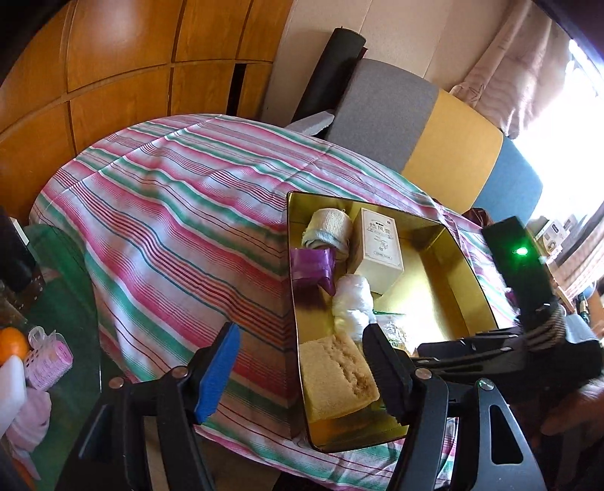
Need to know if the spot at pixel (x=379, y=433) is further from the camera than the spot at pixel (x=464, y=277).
No
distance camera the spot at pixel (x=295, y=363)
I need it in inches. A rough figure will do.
6
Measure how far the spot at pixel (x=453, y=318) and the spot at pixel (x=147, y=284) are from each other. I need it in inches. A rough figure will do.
15
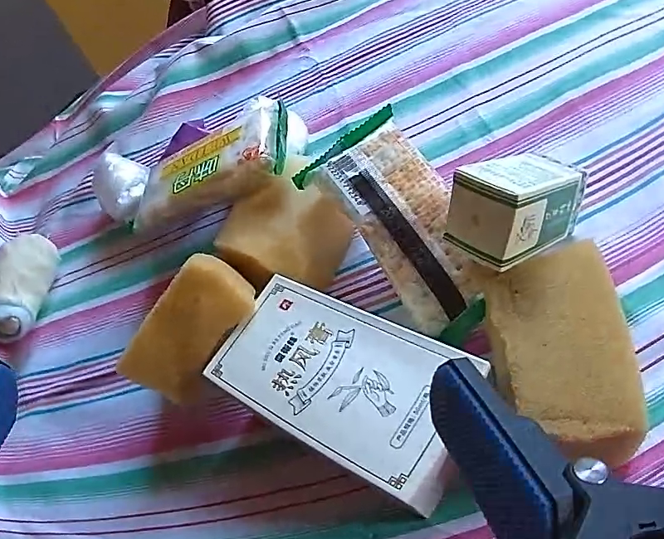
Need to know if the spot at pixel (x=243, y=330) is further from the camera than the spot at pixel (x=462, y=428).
Yes
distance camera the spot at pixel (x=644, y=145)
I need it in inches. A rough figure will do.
9
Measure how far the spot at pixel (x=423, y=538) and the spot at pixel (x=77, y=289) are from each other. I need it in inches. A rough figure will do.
11
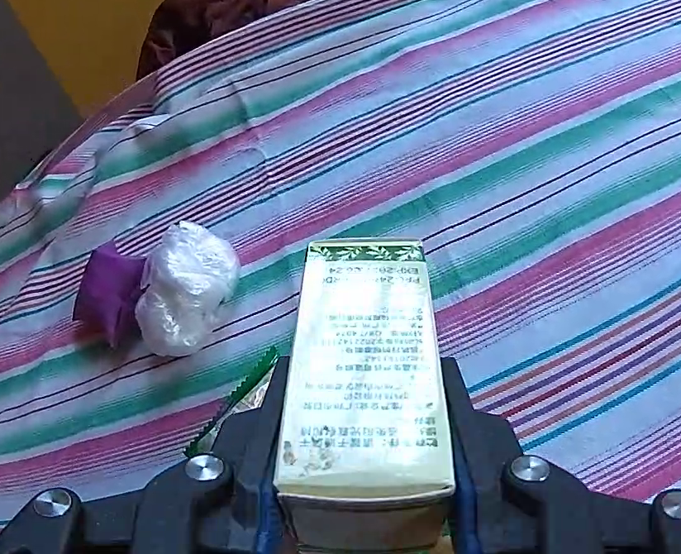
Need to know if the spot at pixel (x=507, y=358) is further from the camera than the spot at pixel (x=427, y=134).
No
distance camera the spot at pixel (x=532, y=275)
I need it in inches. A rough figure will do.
8
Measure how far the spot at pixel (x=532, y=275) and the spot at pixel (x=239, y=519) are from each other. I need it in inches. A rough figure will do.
7
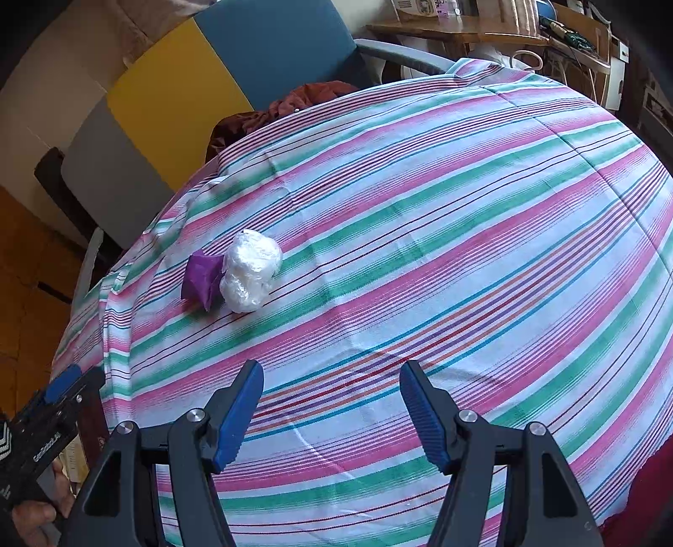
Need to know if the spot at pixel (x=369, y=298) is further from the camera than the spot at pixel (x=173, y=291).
No
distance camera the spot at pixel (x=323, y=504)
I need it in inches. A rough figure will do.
5
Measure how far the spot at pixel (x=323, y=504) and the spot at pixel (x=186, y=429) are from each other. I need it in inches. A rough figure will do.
5
